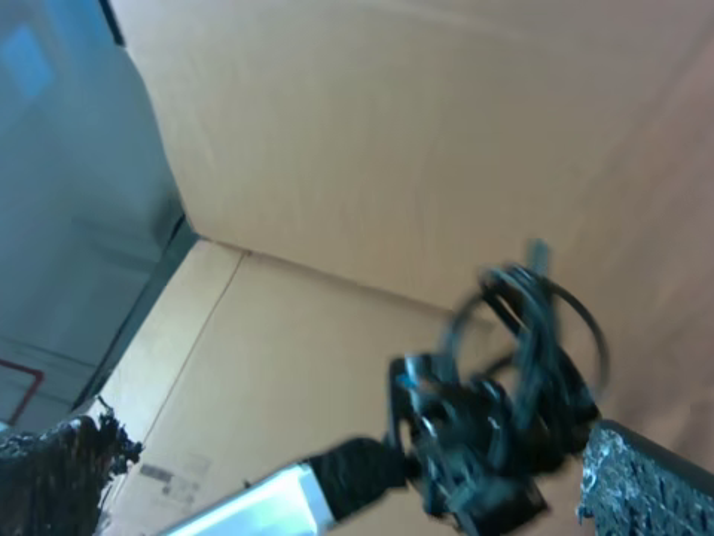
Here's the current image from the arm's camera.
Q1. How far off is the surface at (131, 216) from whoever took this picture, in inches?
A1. 115.9 in.

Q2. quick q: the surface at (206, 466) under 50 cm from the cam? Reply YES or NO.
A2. NO.

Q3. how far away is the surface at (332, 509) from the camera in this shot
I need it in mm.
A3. 383 mm.

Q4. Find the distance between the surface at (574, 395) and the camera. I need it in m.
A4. 0.278 m.

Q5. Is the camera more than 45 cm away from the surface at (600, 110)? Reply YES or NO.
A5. YES.

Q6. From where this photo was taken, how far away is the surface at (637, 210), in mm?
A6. 566 mm.

